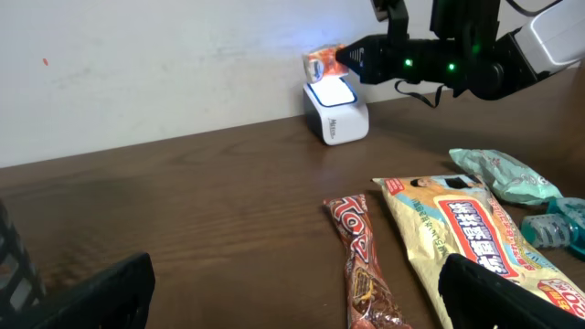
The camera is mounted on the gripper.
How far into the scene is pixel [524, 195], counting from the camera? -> 34.1cm
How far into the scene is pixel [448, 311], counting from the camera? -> 9.1cm
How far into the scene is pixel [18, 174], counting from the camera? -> 51.4cm
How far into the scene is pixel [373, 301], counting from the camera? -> 23.9cm
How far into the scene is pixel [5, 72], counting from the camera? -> 47.3cm
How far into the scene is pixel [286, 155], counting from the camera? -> 50.5cm
